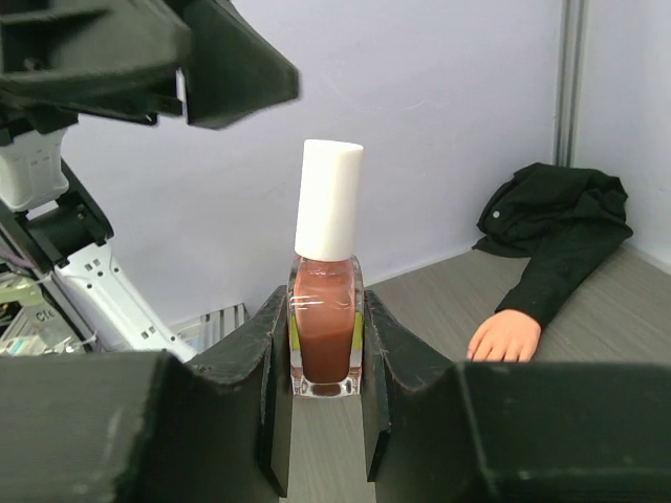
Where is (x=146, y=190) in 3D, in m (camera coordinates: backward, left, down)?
(-0.696, 0.325, -0.104)

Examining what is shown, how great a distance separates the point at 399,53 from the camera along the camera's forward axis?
68.4 centimetres

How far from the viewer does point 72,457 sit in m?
0.029

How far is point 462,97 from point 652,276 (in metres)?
0.438

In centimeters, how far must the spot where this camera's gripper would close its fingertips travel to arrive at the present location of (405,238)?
73.3

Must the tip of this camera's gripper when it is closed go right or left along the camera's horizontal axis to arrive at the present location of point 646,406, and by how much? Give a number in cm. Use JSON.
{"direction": "right", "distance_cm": 2.7}

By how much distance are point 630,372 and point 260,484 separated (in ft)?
0.224

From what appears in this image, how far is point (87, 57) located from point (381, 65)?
2.019 ft

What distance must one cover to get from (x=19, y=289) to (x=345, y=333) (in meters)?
0.886

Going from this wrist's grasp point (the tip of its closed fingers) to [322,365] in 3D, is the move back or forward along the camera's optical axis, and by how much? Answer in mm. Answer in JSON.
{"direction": "back", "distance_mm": 38}

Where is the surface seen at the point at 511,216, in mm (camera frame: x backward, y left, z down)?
(-791, -336, -67)

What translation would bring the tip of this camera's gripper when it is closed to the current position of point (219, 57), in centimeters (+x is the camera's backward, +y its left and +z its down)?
(-4.2, 5.2, -10.9)

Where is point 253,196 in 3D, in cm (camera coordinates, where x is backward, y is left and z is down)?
(-74.7, 15.2, -9.9)

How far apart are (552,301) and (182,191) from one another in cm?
62.9

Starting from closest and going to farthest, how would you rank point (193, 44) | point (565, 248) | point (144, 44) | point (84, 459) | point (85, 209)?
point (84, 459) → point (144, 44) → point (193, 44) → point (85, 209) → point (565, 248)

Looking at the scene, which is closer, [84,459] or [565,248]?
[84,459]

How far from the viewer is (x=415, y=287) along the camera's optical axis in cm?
77.4

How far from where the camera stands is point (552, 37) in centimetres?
72.9

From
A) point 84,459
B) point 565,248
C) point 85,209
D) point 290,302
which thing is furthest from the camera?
point 565,248

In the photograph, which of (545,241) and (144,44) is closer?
(144,44)

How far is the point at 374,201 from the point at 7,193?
576 millimetres

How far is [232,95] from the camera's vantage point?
0.190 m

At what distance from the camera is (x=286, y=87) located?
0.172 m

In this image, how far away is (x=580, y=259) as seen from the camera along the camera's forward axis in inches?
26.92

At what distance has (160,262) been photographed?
0.767 m

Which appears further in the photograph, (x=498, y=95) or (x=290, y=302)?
(x=498, y=95)

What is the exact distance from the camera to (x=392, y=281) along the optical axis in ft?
2.652
